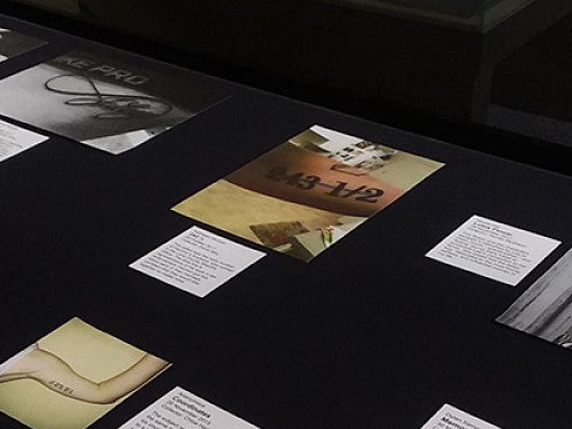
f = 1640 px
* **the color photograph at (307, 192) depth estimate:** 1.3 m
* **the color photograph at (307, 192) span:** 0.2 m
